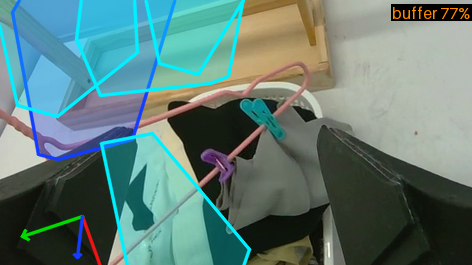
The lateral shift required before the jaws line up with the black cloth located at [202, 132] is 0.03m to the left.
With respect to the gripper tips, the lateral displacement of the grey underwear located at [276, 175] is 0.05m to the right.
